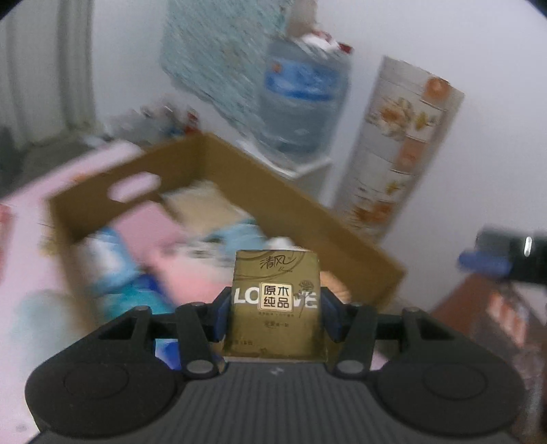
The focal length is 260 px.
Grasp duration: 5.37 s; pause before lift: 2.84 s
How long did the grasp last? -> 5.37 s
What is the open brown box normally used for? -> Storing or carrying things
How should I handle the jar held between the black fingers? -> Grip it firmly around its sides and keep it upright so it doesn't slip.
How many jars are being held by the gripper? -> One jar
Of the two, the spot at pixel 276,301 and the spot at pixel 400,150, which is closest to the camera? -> spot at pixel 276,301
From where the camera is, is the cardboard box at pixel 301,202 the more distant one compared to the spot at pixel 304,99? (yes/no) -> no
